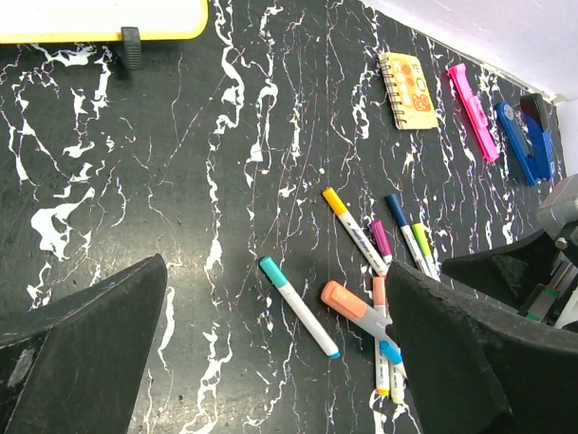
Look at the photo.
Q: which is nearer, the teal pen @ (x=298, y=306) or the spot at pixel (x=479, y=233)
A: the teal pen @ (x=298, y=306)
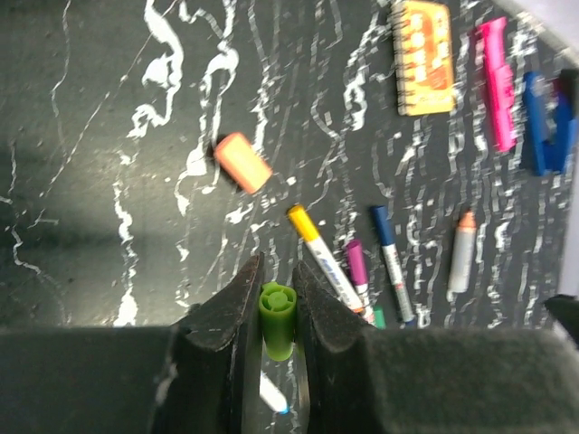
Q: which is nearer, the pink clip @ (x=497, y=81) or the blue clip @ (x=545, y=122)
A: the pink clip
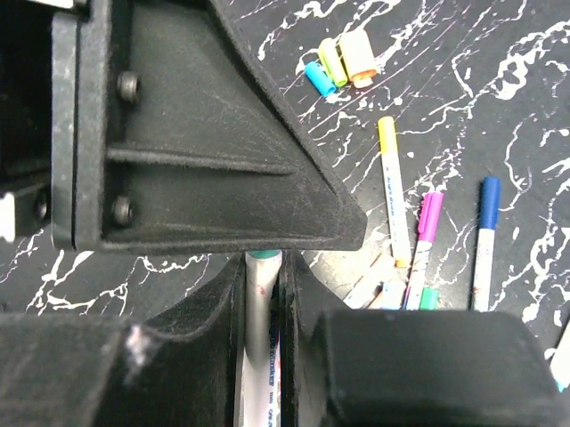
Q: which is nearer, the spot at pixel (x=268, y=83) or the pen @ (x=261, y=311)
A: the spot at pixel (x=268, y=83)
